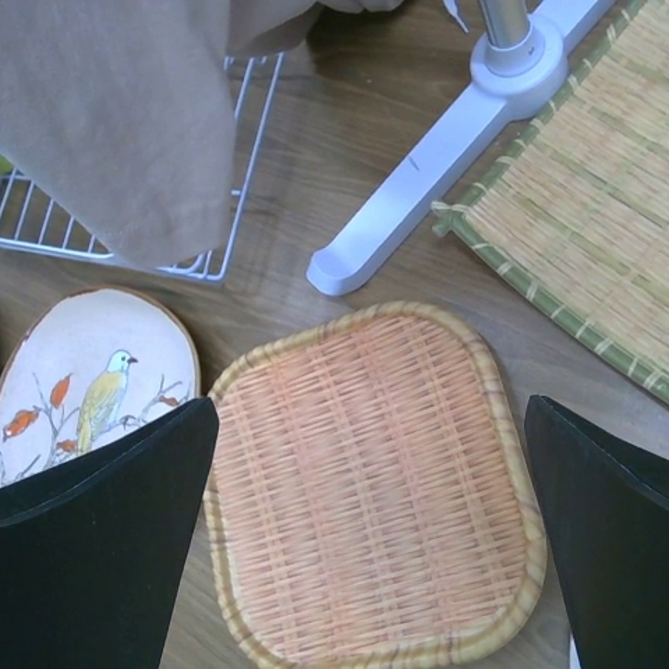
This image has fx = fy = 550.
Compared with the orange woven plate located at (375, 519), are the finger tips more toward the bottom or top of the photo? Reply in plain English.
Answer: The finger tips are nearer the top of the photo than the orange woven plate located at (375, 519).
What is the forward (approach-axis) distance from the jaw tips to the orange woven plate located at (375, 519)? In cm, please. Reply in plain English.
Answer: The orange woven plate located at (375, 519) is 4.4 cm ahead.
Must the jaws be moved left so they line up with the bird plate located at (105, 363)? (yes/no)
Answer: yes
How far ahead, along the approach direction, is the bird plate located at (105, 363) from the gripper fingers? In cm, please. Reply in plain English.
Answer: 17.2 cm from the fingertips.
